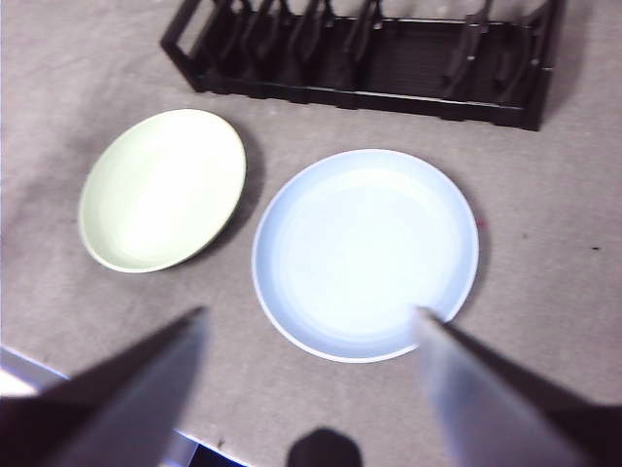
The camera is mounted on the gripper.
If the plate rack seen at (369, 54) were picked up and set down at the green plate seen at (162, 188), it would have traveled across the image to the left.
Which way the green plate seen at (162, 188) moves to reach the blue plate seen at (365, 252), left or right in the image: right.
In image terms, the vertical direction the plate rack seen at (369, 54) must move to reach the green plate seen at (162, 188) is down.
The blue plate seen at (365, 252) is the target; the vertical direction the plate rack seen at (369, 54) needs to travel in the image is down.
